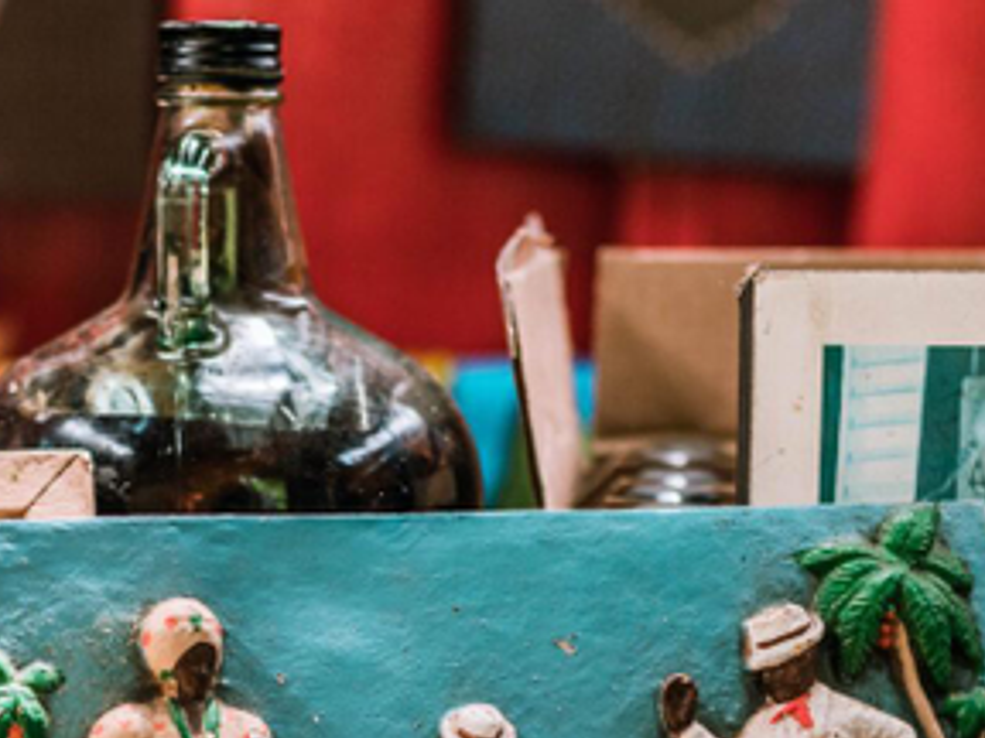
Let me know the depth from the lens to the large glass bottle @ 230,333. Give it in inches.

35.3

